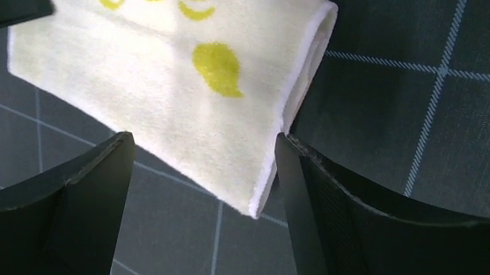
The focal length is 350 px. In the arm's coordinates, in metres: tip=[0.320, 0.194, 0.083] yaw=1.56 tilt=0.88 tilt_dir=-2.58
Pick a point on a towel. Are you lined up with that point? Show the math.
Towel: pixel (187, 52)
Going straight down, the gripper lands at: (252, 123)
Offset right in the image ≈ -0.043 m
Offset up in the image ≈ 0.038 m
Image right, in the arm's axes = (cos(yaw), sin(yaw)) = (cos(1.56), sin(1.56)) = (0.011, 1.000)
Image up, in the arm's axes = (-sin(yaw), cos(yaw)) = (-1.000, 0.011)
Move = offset right * image right + offset up * image up = -0.043 * (0.011, 1.000) + 0.038 * (-1.000, 0.011) = (-0.038, -0.043) m
Goal = tip + move = (0.320, 0.194) + (-0.038, -0.043) = (0.282, 0.151) m
Length of the move = sqrt((-0.038)^2 + (-0.043)^2) = 0.057 m
Lined up (within 0.02 m)? 0.057 >= 0.02, so no
